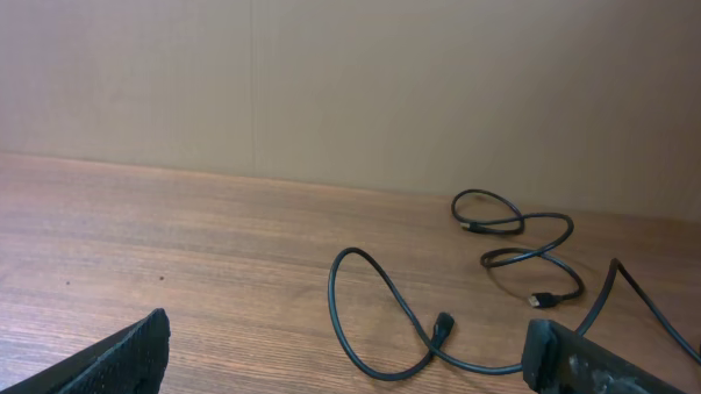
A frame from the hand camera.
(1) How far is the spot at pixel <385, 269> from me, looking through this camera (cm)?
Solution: 43.4 centimeters
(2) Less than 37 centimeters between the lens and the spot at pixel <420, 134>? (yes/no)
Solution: no
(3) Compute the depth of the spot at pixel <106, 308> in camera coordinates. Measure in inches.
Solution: 13.8 inches
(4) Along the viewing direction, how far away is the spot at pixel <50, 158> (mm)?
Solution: 668 millimeters
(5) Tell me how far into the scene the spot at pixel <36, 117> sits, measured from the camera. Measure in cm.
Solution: 65.0 centimeters
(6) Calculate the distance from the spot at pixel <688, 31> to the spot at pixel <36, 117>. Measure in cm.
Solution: 100.9 centimeters
